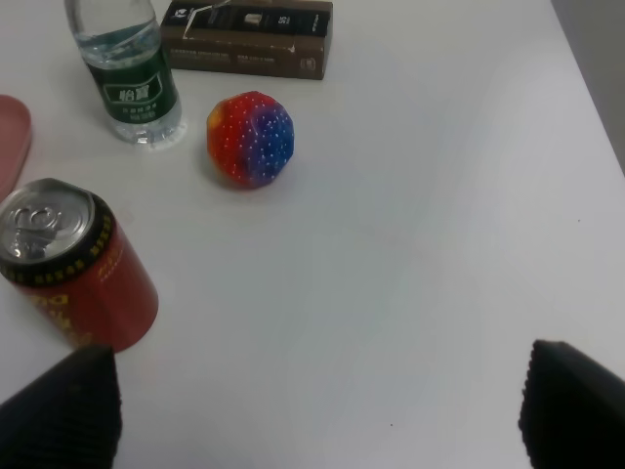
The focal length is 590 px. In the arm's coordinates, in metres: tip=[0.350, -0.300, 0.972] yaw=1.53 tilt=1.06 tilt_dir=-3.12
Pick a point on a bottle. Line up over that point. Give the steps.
Bottle: pixel (126, 67)
Where the gripper would land: below the image
Offset right in the image ≈ -0.153 m
Offset up in the image ≈ 0.316 m
Image right, in the arm's axes = (cos(yaw), sin(yaw)) = (cos(1.53), sin(1.53)) = (0.041, 0.999)
Image up, in the arm's axes = (-sin(yaw), cos(yaw)) = (-0.999, 0.041)
Move = offset right × image right + offset up × image up = -0.153 × (0.041, 0.999) + 0.316 × (-0.999, 0.041) = (-0.322, -0.140) m
Goal = tip + move = (0.350, -0.300) + (-0.322, -0.140) = (0.028, -0.440) m
Distance to move = √((-0.322)² + (-0.140)²) = 0.351 m
Already lined up (within 0.02 m)? 0.351 ≥ 0.02, so no
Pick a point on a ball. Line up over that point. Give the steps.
Ball: pixel (250, 139)
Where the gripper would land: below the image
Offset right in the image ≈ -0.065 m
Offset up in the image ≈ 0.266 m
Image right, in the arm's axes = (cos(yaw), sin(yaw)) = (cos(1.53), sin(1.53)) = (0.041, 0.999)
Image up, in the arm's axes = (-sin(yaw), cos(yaw)) = (-0.999, 0.041)
Move = offset right × image right + offset up × image up = -0.065 × (0.041, 0.999) + 0.266 × (-0.999, 0.041) = (-0.268, -0.054) m
Goal = tip + move = (0.350, -0.300) + (-0.268, -0.054) = (0.082, -0.354) m
Distance to move = √((-0.268)² + (-0.054)²) = 0.273 m
Already lined up (within 0.02 m)? 0.273 ≥ 0.02, so no
